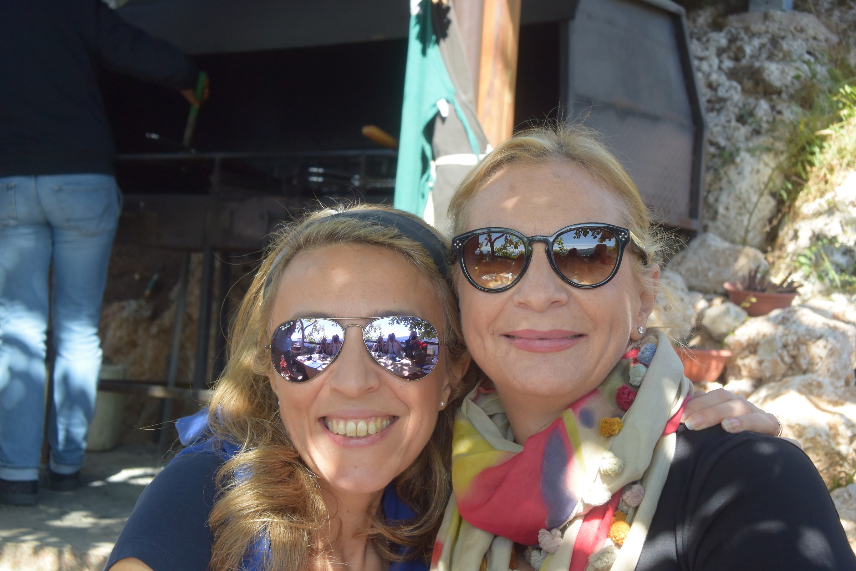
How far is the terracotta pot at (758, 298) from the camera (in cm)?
405.0
